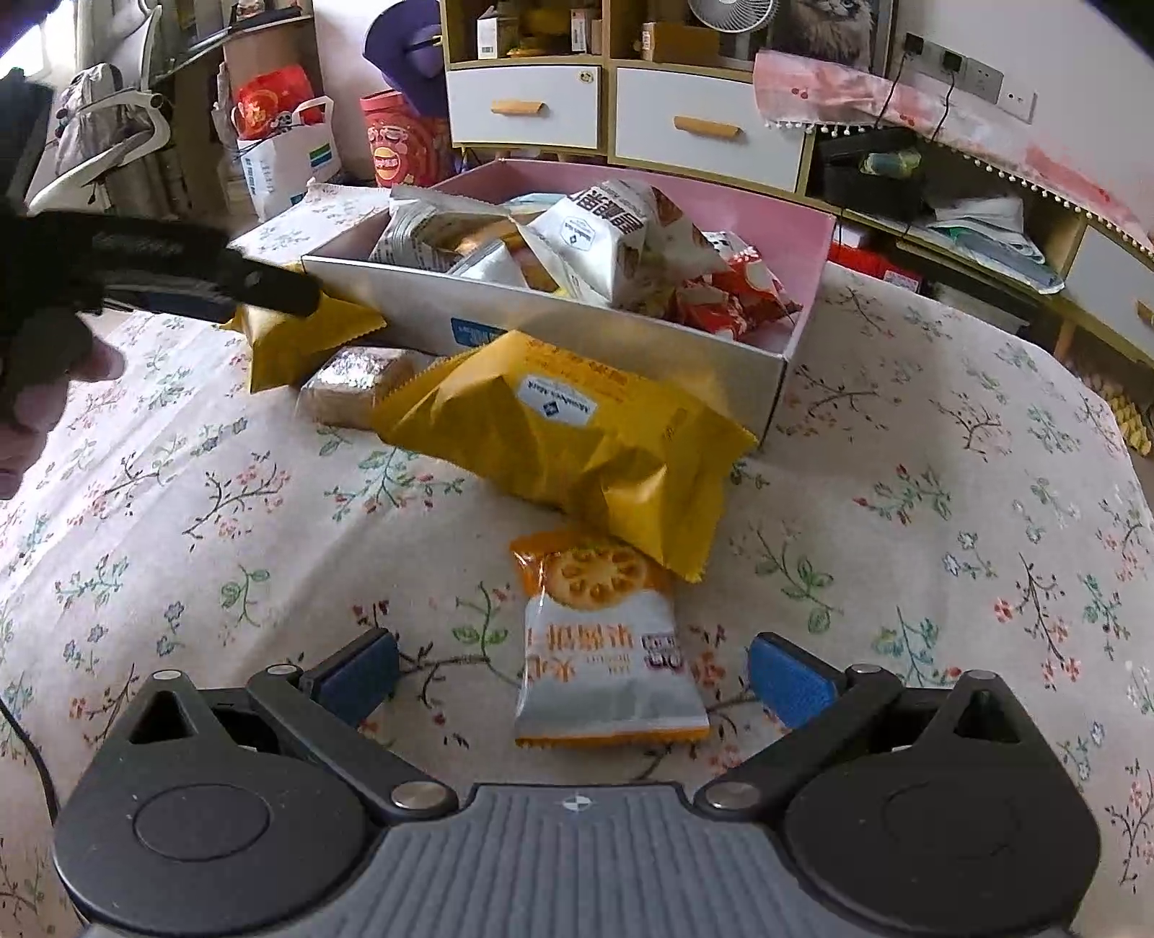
Of the floral cloth near (939, 506) and the orange-white pack near (606, 675), which has the smaller depth? Answer in a sentence. The floral cloth near (939, 506) and the orange-white pack near (606, 675) differ in depth, and the closer of them is the orange-white pack.
Can the hand, opened 7 centimeters, get around the yellow bag near (614, 447)? True or false? True.
I want the one farther from the camera, the pink box near (438, 314) or the yellow bag near (614, 447). Answer in a sentence. Of the pink box near (438, 314) and the yellow bag near (614, 447), the more remote from the camera is the pink box.
